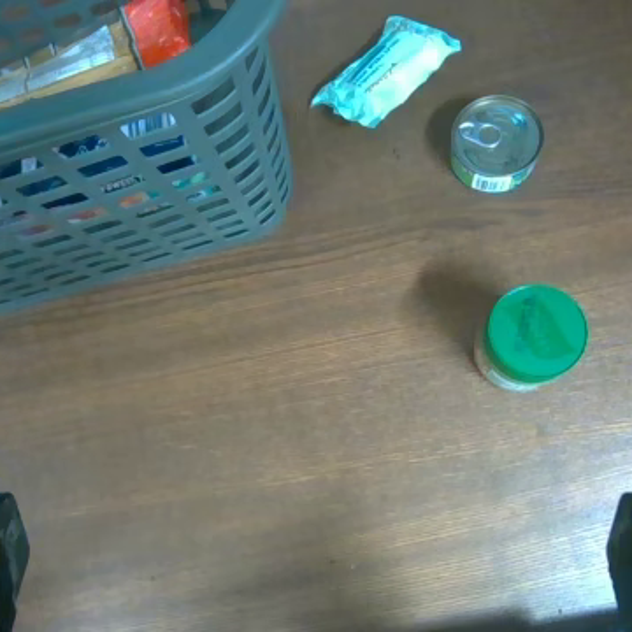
Query: As the camera sees it, on which side, right or left, is the teal packet near (385, 76) free to be touched without a sideways swipe also catching the small round tin can near (497, 129)?
a: right
b: left
Result: b
Query: From which side should air be blown at the green-lidded jar near (532, 336) to move it away from the photo's middle, right or left?
a: right
b: left
Result: b
Query: With the camera turned upside down around its lens axis, which side of the teal packet near (385, 76) would the small round tin can near (497, 129) be on, right or left?
a: right
b: left
Result: b
